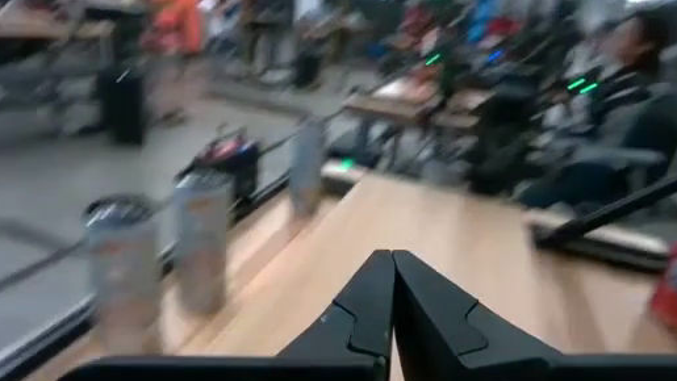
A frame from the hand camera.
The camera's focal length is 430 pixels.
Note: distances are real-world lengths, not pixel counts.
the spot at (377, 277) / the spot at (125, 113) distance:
3.74 metres
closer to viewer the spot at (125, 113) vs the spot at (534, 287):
The spot at (534, 287)
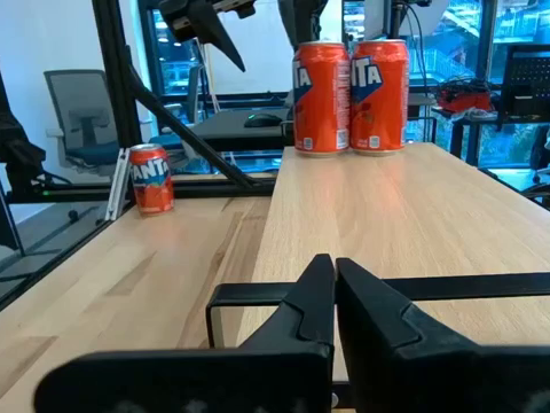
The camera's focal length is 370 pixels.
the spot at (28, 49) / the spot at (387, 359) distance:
3.05 metres
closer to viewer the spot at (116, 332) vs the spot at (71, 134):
The spot at (116, 332)
